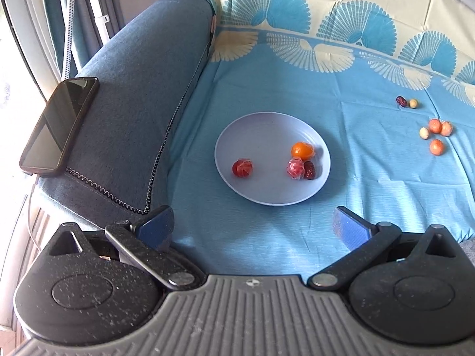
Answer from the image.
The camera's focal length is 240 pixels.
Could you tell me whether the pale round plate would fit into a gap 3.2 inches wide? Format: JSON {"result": false}
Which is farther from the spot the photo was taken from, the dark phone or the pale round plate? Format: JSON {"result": "pale round plate"}
